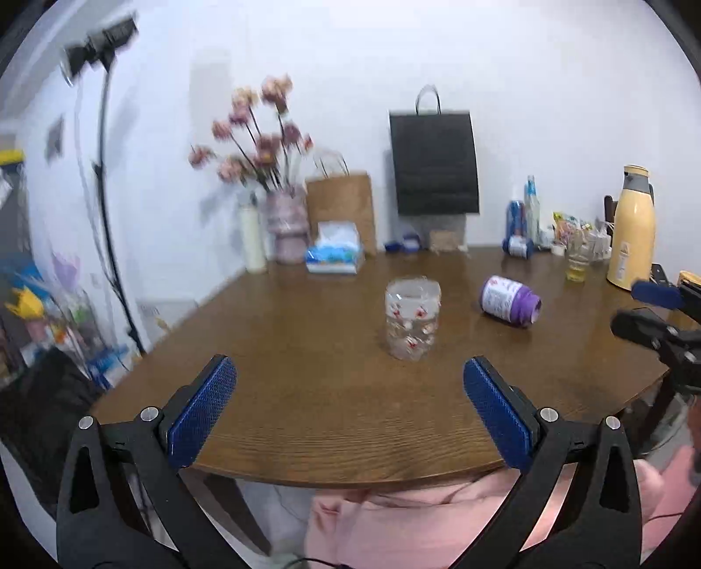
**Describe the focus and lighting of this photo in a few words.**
Slightly soft focus, bright indoor lighting

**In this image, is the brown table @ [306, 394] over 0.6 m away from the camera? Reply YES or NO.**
NO.

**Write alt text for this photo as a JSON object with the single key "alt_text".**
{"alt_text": "A gripper with two blue-padded fingers faces a brown wooden table holding a clear glass, a purple bottle on its side, a yellow flask and a vase of flowers against a white wall."}

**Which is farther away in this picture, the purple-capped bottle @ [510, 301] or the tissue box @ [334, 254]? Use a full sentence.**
Out of the purple-capped bottle @ [510, 301] and the tissue box @ [334, 254], the one further from the camera is the tissue box.

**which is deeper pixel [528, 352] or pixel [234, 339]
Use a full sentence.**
Out of pixel [528, 352] and pixel [234, 339], the one further from the camera is pixel [234, 339].

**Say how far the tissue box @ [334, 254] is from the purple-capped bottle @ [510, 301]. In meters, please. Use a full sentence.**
The distance from the tissue box @ [334, 254] to the purple-capped bottle @ [510, 301] is 0.436 m.

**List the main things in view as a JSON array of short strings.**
["wooden table", "clear patterned glass", "purple bottle with white label", "yellow flask", "black paper bag", "brown paper bag", "vase of flowers", "tissue pack", "floor lamp", "pink cloth", "gripper fingers"]

